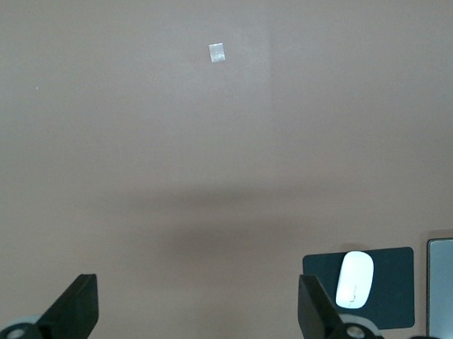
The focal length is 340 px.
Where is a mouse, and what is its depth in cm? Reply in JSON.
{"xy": [356, 270], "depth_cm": 62.1}
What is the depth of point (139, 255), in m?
0.644
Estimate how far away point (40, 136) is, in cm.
61.8
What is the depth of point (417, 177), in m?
0.612
